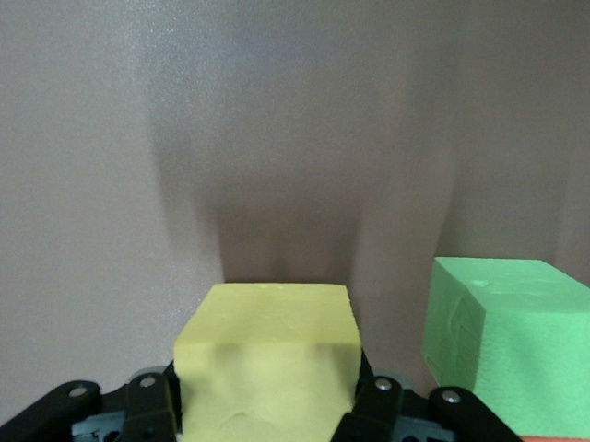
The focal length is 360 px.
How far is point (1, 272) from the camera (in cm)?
17.2
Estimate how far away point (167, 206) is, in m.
0.173
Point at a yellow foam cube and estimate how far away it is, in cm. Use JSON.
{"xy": [267, 354], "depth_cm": 11.4}
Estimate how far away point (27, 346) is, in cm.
18.3
